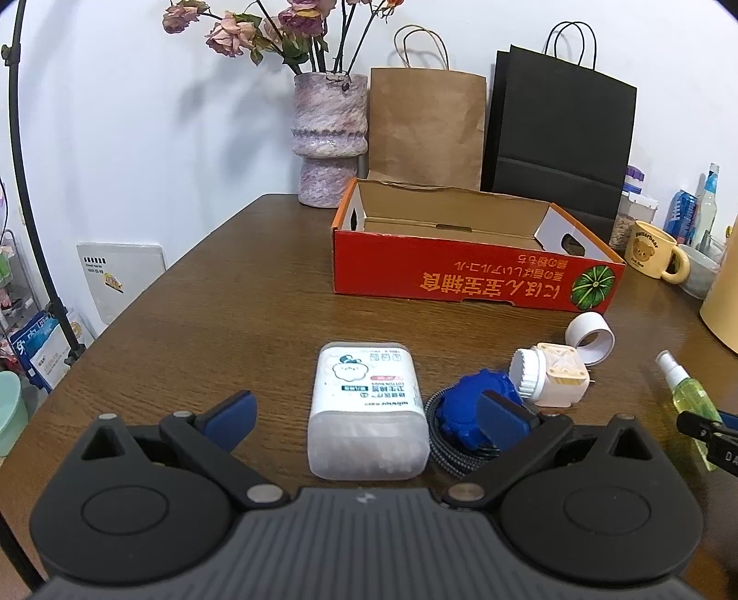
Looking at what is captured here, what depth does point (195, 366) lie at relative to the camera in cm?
25.6

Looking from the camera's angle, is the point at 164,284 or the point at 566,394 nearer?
the point at 566,394

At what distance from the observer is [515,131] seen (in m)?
0.469

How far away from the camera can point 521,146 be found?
48.0 centimetres

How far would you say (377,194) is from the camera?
1.680ft

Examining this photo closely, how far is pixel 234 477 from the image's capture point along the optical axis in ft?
0.206

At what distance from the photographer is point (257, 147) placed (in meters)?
0.650

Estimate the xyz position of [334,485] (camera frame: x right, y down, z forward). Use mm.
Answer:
(-19, 103, 181)

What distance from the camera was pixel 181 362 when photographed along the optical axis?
257 millimetres

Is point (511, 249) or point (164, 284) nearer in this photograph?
point (511, 249)

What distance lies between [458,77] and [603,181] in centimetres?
31.2

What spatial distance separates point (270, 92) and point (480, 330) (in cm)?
61.0

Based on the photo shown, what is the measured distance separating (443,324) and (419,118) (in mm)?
401

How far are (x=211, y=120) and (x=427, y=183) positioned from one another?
493 millimetres

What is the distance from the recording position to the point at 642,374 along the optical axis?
262 millimetres

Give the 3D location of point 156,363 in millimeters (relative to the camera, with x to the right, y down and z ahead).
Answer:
(-181, 47, 253)

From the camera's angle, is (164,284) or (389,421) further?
(164,284)

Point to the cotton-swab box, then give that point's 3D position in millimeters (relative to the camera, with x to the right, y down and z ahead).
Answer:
(367, 405), at (0, 53, 180)
